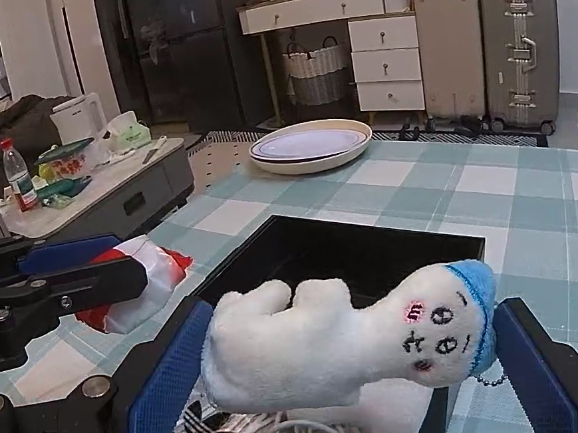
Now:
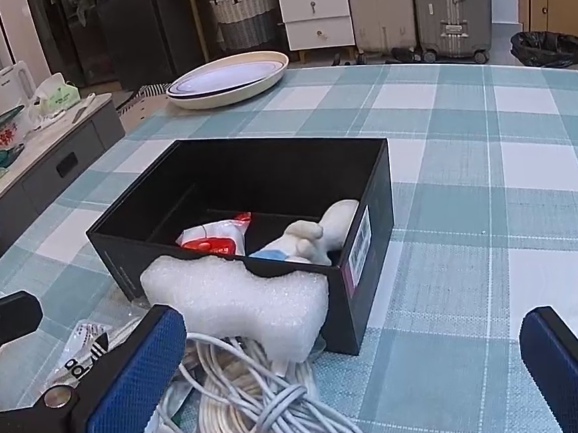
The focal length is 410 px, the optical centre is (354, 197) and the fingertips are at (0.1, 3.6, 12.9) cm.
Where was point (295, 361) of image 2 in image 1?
out of view
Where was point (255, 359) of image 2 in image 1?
out of view
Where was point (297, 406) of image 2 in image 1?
out of view
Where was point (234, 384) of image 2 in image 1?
out of view
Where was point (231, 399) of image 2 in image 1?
out of view
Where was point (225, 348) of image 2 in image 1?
[328, 432]
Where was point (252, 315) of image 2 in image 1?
[360, 404]
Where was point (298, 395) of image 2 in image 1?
out of view
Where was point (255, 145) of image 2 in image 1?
[351, 230]
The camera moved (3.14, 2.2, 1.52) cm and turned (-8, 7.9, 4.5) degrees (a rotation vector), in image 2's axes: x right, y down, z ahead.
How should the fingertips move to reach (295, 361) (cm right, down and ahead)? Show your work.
In image 1: out of view, so can't triangulate
Depth ~ 16.1 cm
Right of the camera ~ -2.5 cm
Down from the camera ~ 6.9 cm
From the fingertips = (right, down, depth) - fingertips = (-2.5, 6.9, 16.1) - (0.1, 3.6, 12.9) = (-2.6, 3.3, 3.2) cm
Would the fingertips close on that exact spot? no
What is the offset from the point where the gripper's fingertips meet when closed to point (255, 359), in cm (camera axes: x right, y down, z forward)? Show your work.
In image 1: out of view, so can't triangulate
Depth ~ 17.1 cm
Right of the camera ~ -4.5 cm
Down from the camera ~ 7.3 cm
From the fingertips = (right, down, depth) - fingertips = (-4.5, 7.3, 17.1) - (0.1, 3.6, 12.9) = (-4.6, 3.7, 4.2) cm
Would the fingertips close on that exact spot? no
